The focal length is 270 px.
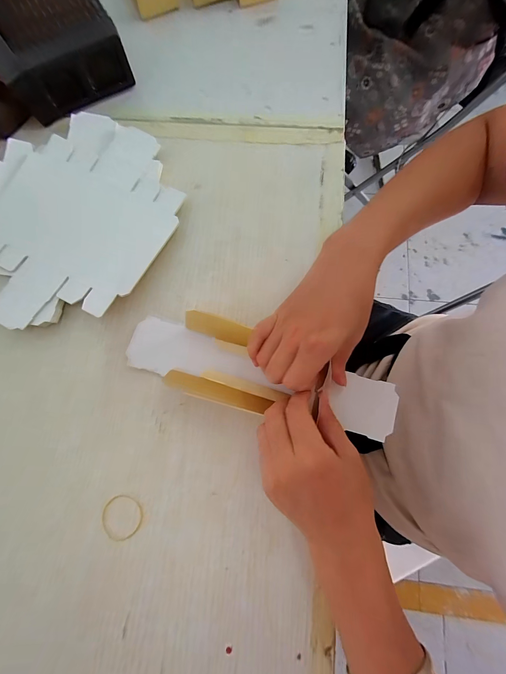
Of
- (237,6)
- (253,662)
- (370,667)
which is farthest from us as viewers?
(237,6)

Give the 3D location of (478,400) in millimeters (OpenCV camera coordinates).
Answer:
(165, 47, 211)

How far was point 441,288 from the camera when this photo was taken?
116.8 cm

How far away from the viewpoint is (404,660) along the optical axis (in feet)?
0.565

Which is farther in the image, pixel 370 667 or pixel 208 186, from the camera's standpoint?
pixel 208 186

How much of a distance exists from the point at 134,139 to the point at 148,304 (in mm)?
198

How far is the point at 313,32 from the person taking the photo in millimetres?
366

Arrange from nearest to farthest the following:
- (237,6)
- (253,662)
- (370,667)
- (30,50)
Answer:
(370,667)
(253,662)
(30,50)
(237,6)

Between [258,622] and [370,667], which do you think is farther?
[258,622]

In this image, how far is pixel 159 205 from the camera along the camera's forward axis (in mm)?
289

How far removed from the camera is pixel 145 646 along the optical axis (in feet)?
0.701

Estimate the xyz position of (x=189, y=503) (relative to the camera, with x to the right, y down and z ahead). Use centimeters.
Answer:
(-5.7, 14.6, 23.8)

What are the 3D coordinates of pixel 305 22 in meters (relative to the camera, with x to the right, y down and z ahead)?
(0.066, -0.413, 0.362)

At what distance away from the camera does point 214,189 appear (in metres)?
0.308

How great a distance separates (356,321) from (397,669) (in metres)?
0.215

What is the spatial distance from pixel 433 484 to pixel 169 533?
0.748 feet

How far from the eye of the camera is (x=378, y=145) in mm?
702

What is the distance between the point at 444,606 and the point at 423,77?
1344mm

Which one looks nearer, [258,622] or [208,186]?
[258,622]

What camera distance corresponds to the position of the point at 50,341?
264mm

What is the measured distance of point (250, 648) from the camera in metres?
0.213

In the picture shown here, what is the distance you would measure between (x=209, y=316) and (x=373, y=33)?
723mm

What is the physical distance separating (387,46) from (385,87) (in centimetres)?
6.2
